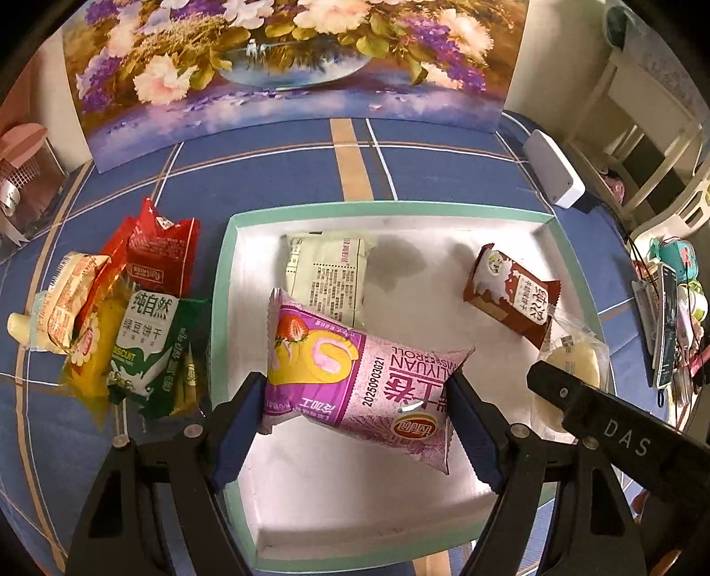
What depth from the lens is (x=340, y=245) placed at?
178 mm

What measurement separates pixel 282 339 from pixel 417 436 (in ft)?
0.218

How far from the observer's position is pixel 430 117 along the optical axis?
28.5cm

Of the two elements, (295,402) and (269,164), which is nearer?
(295,402)

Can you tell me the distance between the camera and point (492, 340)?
0.601 feet

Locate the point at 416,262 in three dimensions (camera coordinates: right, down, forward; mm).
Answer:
(48, -32, 202)

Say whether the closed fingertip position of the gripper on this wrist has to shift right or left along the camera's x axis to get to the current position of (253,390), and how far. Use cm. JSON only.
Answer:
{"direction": "left", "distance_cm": 3.7}

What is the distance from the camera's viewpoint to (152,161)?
0.239 metres

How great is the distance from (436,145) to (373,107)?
0.091 metres

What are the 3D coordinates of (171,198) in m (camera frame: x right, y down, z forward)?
(-0.184, -0.107, 0.215)

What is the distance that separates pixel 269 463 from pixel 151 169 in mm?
338

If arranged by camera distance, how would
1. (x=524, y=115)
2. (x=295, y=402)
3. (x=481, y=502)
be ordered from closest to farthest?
(x=295, y=402)
(x=481, y=502)
(x=524, y=115)

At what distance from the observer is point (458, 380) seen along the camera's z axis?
0.098 meters

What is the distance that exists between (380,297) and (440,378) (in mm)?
95

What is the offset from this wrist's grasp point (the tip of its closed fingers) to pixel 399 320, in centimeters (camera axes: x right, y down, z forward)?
(3.1, -2.4, 5.3)

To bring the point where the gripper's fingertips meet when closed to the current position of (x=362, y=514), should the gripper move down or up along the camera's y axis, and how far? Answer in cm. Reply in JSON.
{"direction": "down", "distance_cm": 9.7}

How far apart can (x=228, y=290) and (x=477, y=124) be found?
0.375 metres

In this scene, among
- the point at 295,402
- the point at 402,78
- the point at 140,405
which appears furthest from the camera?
the point at 402,78

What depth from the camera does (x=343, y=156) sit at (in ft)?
0.811

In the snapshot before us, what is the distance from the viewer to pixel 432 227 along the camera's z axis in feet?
0.695

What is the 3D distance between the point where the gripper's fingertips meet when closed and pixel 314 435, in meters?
0.055

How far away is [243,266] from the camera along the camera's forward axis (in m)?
0.188

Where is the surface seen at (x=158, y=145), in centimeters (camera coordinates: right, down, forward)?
(-25.6, -20.8, 24.2)

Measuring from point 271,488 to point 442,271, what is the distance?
19.5 cm

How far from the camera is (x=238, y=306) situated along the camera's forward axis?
177 mm

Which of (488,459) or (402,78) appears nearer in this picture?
(488,459)

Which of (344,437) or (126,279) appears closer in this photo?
(344,437)
